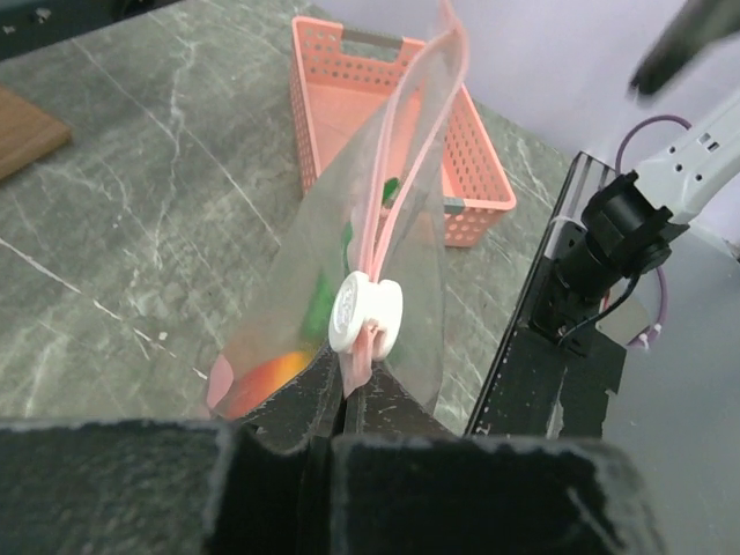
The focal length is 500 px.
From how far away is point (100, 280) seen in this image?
1.362ft

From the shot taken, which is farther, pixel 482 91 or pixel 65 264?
pixel 482 91

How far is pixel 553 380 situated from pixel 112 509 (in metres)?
0.51

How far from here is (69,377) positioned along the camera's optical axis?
364 millimetres

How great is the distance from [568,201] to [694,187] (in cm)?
26.0

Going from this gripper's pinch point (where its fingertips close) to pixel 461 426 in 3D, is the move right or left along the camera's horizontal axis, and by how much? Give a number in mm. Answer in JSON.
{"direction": "right", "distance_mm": 85}

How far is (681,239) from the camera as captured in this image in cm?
71.8

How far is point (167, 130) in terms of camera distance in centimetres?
53.9

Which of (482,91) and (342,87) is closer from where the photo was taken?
(342,87)

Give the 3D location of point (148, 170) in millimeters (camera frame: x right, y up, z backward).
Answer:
(-220, 107, -499)

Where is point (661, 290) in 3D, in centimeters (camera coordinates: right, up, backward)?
(37.5, -1.7, -63.0)

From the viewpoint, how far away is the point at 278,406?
0.09 m

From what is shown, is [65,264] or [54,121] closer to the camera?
[65,264]

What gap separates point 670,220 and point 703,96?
1.089 ft

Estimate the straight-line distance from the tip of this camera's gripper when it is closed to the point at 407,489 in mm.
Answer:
118

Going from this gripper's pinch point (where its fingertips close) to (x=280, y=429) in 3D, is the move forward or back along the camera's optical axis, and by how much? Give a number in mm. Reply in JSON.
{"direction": "back", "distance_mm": 74}

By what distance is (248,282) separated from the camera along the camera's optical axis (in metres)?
0.46

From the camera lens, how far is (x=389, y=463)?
3.2 centimetres

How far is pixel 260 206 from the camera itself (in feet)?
1.69

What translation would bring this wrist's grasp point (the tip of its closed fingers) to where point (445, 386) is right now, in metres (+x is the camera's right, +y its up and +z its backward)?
(0.073, -0.081, -0.306)

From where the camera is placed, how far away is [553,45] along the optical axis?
27.31 inches

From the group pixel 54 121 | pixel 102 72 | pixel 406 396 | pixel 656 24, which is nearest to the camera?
pixel 406 396

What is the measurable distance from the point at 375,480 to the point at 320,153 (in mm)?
573

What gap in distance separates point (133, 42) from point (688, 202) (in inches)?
24.98

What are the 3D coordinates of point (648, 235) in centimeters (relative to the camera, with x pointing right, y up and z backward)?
(25.8, 3.9, -45.6)

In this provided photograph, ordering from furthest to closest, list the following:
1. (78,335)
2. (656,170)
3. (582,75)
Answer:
(582,75) > (656,170) > (78,335)

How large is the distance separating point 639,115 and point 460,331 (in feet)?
1.51
